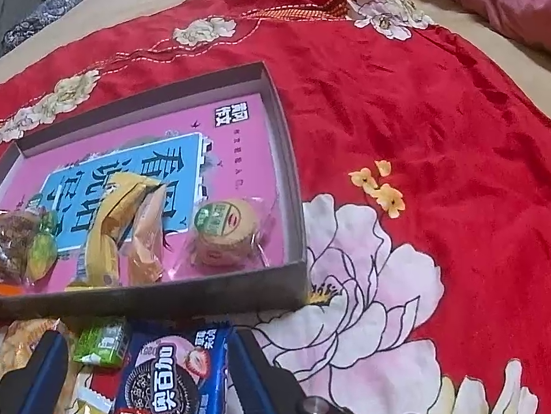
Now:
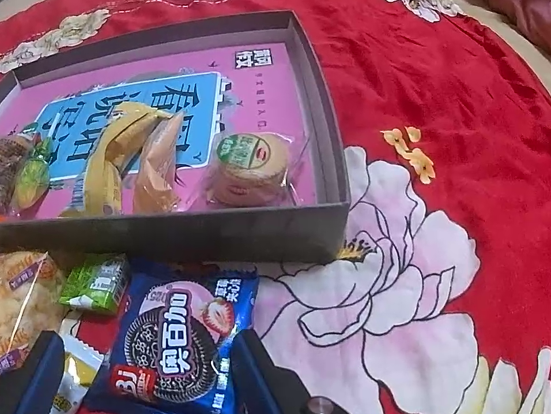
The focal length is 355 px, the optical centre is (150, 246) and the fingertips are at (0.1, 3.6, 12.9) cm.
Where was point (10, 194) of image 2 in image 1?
[24, 266]
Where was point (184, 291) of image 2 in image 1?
[170, 344]
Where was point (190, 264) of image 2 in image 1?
[181, 320]
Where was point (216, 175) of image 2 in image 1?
[196, 241]
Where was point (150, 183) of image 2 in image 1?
[138, 257]
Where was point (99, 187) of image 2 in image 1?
[98, 260]
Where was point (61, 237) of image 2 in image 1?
[70, 304]
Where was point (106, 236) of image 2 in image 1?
[108, 302]
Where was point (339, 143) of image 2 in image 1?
[298, 203]
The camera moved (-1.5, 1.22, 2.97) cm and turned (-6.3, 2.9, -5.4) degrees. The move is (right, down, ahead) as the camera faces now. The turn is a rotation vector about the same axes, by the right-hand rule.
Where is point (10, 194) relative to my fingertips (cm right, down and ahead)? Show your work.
Match in image 1: (24, 266)
Lens distortion: too large to triangulate
Depth ≈ 22.0 cm
Right of the camera ≈ -9.3 cm
Down from the camera ≈ -3.4 cm
From the fingertips = (right, down, depth) − fingertips = (-9.3, -3.4, 22.0) − (0.1, 3.6, 12.9) = (-9.4, -7.0, 9.1) cm
Between the fingers? no
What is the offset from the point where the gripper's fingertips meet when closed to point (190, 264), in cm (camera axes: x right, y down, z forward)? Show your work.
Match in image 1: (181, 320)
Lens distortion: small
With the camera's turn undone = (181, 320) rotated by (6.3, -2.9, 5.4) degrees = (157, 282)
Shift in x = 157 − 190 = -33 px
Pixels from centre = 157 − 150 = 7 px
Depth = (focal length × move right − pixels from centre × move ahead) ÷ shift = (355 × (-1.5) − 7 × 2.97) ÷ (-33) = (-532.5 − 20.79) ÷ (-33) = -553.29 ÷ (-33) = 16.8 cm
Right of the camera = (x − centre x) × depth ÷ focal length = (190 − 150) × 16.8 ÷ 355 = 1.9 cm
Down from the camera = (y − centre y) × depth ÷ focal length = (264 − 246) × 16.8 ÷ 355 = 0.9 cm
From the fingertips = (right, down, depth) − fingertips = (1.9, 0.9, 16.8) − (0.1, 3.6, 12.9) = (1.8, -2.7, 3.9) cm
Between the fingers? no
